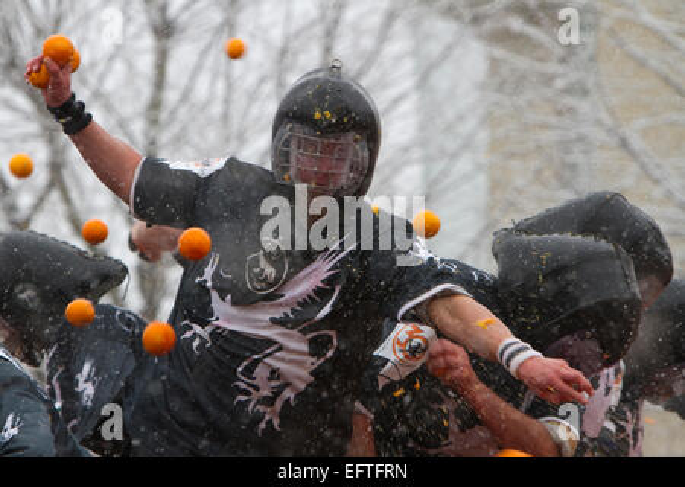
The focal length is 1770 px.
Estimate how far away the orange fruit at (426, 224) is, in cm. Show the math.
Edges: (426, 209), (426, 239)
True size ≈ 11.7 cm
Apparent size = 239 − 209 = 30 px
Distance = focal length × true size / apparent size = 1770 × 11.7 / 30 = 690.3 cm
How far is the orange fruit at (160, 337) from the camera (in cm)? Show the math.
Edges: (158, 320), (158, 355)
True size ≈ 12.1 cm
Apparent size = 355 − 320 = 35 px
Distance = focal length × true size / apparent size = 1770 × 12.1 / 35 = 611.9 cm
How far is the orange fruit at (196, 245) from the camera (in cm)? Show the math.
Edges: (177, 244), (211, 244)
True size ≈ 11.4 cm
Apparent size = 211 − 177 = 34 px
Distance = focal length × true size / apparent size = 1770 × 11.4 / 34 = 593.5 cm
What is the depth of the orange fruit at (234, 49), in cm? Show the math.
Edges: (235, 37), (235, 60)
True size ≈ 10.3 cm
Apparent size = 60 − 37 = 23 px
Distance = focal length × true size / apparent size = 1770 × 10.3 / 23 = 792.7 cm
